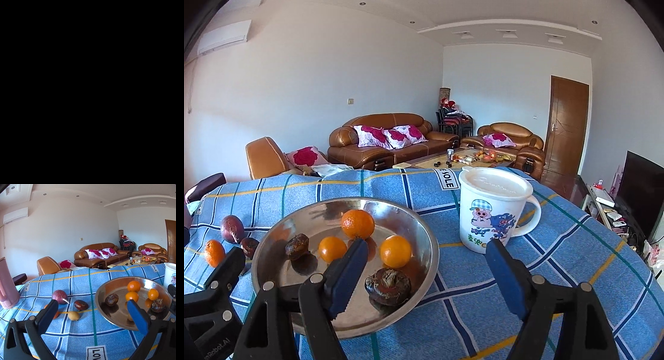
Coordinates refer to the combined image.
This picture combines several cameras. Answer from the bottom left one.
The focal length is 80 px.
Input: Does the purple passion fruit at (x=59, y=296) or the tan fruit at (x=74, y=316) sit farther from the camera?
Output: purple passion fruit
Input: Does the dark brown fruit at (x=81, y=305) or point (x=137, y=242) sit farther from the camera?
Output: point (x=137, y=242)
Input: Does point (x=73, y=236) or point (x=80, y=339) sit farther from the camera?
Output: point (x=73, y=236)
Input: Does point (x=39, y=232) or point (x=122, y=238) sit farther from the camera?
Output: point (x=122, y=238)
